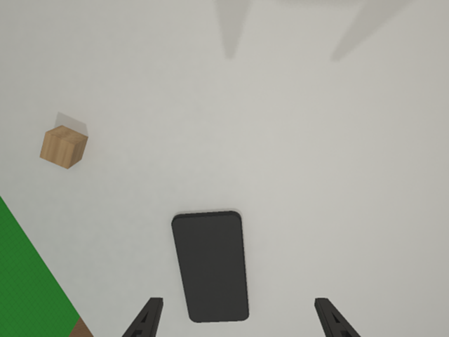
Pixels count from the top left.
Question: In the picture from the camera on the wrist, what's the up/down difference between the cube and the gripper's direction line?
Answer: 0.03 metres up relative to the gripper axis.

Question: Which is in closer range of the fingertips, point (234, 78) or point (360, 238)?
Answer: point (234, 78)

Question: Is 0.12 metres more than the distance from the fingertips to the phone?
Answer: no

